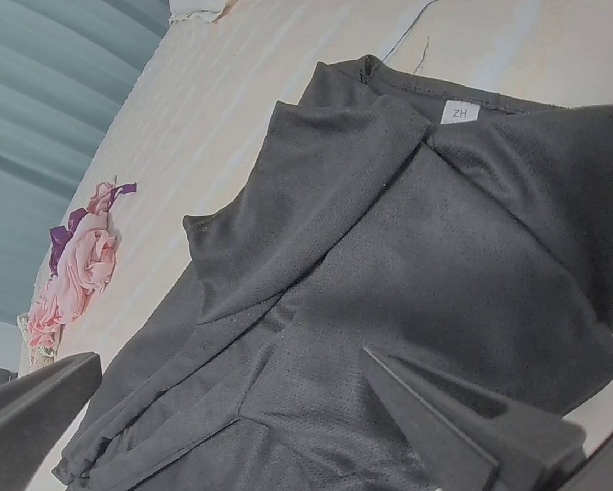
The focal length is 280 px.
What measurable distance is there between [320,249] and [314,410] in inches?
3.12

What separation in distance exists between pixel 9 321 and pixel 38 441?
2.968m

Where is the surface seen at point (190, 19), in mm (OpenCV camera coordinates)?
(-288, -633, 596)

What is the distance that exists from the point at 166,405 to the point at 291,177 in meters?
0.200

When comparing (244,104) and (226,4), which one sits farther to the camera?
(226,4)

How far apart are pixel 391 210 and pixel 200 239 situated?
0.414 feet

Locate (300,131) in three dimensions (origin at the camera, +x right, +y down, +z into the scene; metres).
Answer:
(-0.001, -0.074, 0.179)

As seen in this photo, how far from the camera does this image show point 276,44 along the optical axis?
271 millimetres

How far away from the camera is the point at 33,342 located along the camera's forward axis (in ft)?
1.428

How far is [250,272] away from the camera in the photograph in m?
0.182

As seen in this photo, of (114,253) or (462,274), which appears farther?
(114,253)

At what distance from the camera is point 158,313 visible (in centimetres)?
23.1

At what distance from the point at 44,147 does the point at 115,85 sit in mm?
551

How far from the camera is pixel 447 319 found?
0.110 meters

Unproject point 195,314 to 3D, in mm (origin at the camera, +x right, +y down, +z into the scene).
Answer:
(-81, 54, 202)

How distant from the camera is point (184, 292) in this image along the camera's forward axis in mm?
221

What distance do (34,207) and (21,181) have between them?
0.196 m

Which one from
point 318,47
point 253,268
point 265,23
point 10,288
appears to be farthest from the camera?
point 10,288

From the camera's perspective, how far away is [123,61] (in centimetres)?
103.0

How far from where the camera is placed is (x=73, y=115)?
104.3 centimetres

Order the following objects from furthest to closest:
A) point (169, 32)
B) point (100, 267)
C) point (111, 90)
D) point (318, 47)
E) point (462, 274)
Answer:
point (111, 90), point (169, 32), point (100, 267), point (318, 47), point (462, 274)

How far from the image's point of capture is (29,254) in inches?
52.58

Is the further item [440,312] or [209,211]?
[209,211]
